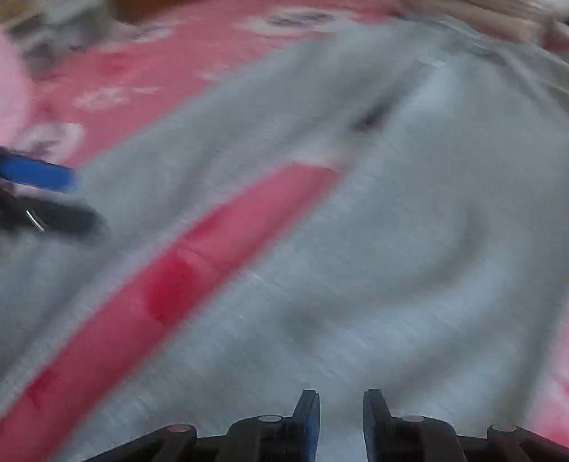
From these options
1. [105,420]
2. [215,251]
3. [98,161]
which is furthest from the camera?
[98,161]

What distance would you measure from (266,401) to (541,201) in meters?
0.252

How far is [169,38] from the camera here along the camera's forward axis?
81.3 cm

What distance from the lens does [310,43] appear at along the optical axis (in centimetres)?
57.3

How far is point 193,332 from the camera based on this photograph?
0.248 m

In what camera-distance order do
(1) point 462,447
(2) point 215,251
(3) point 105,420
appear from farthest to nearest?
1. (2) point 215,251
2. (3) point 105,420
3. (1) point 462,447

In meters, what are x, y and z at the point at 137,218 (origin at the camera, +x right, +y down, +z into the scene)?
(-0.126, -0.014, 0.345)

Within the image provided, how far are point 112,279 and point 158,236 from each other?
0.050m

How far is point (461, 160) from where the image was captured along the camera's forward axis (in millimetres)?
334

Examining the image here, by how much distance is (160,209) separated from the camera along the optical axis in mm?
348

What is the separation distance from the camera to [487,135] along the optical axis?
35.7cm

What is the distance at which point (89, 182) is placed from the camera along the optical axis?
406mm

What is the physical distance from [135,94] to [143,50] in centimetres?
28.4

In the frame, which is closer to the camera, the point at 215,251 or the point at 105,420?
the point at 105,420

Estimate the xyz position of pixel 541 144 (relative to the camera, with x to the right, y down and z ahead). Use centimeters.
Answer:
(23.7, -9.2, 33.8)

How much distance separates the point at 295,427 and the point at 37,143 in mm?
612

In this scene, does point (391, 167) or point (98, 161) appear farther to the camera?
point (98, 161)

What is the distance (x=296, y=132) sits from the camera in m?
0.401

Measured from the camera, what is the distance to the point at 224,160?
387 millimetres

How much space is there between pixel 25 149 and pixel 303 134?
0.436m

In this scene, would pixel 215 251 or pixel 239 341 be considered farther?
pixel 215 251

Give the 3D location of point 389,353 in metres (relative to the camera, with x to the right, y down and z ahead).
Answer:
(0.056, 0.066, 0.213)

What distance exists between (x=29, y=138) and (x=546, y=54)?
30.99 inches
